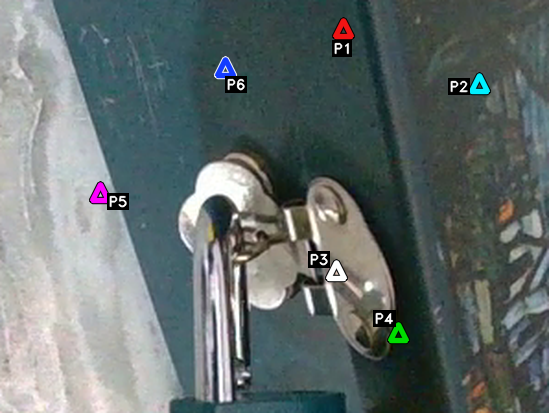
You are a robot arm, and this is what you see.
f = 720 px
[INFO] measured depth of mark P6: 3 inches
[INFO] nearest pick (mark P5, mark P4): mark P4
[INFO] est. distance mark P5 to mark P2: 3 inches
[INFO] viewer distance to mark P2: 3 inches
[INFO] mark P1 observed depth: 3 inches
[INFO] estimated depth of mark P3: 3 inches
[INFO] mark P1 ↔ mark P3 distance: 1 inch
